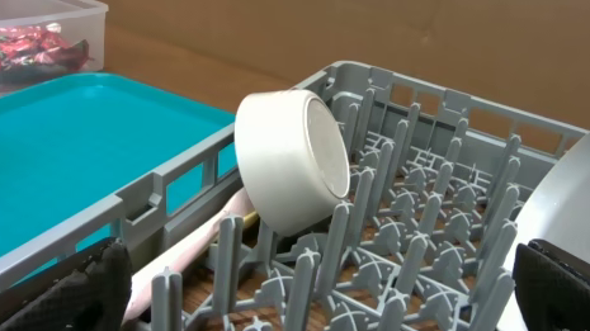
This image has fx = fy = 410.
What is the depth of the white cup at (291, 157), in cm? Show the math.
Real size ≈ 10.1 cm
Edges: (273, 93), (311, 225)
Size in the image = √((311 − 273)² + (225 − 93)²) = 137 px
Depth = focal length × real size / size in the image = 410 × 10.1 / 137 = 30.2 cm
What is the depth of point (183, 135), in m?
0.49
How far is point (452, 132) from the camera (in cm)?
49.3
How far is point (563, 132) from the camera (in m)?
0.44
